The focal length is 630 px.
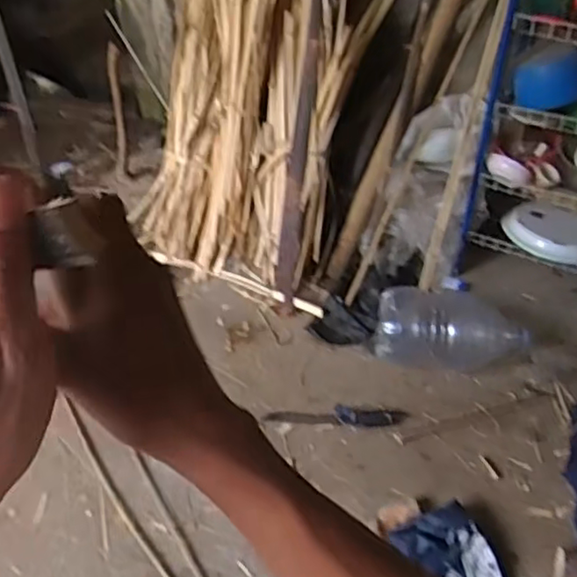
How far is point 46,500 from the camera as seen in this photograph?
166.5cm

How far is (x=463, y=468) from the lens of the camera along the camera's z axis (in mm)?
1648

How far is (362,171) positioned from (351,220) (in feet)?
0.632

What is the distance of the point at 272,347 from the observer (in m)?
2.044

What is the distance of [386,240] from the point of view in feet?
7.324

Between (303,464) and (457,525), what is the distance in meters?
0.431

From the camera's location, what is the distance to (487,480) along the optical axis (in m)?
1.594

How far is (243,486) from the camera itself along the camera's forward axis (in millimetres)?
299

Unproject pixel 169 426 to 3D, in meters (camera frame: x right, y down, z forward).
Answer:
(-0.054, 0.064, 0.297)

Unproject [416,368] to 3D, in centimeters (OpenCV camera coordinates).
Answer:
(39.8, 24.7, 190.7)

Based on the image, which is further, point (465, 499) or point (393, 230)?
point (393, 230)

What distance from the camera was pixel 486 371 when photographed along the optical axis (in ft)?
6.092

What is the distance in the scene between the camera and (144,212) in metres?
2.367

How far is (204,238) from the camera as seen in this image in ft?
7.452

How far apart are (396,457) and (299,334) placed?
1.773ft

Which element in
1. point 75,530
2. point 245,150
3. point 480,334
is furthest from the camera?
point 245,150

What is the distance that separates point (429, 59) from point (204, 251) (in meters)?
1.012

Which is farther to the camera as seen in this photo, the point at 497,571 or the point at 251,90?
the point at 251,90

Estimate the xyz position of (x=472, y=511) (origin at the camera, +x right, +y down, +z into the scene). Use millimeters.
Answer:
(463, 561, 1547)

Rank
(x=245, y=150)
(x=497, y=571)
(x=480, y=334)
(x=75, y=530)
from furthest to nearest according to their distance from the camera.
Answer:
(x=245, y=150)
(x=480, y=334)
(x=75, y=530)
(x=497, y=571)

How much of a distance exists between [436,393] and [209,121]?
1.173m

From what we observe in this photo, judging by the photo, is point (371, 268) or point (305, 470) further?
point (371, 268)

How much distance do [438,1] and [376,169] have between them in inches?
21.06
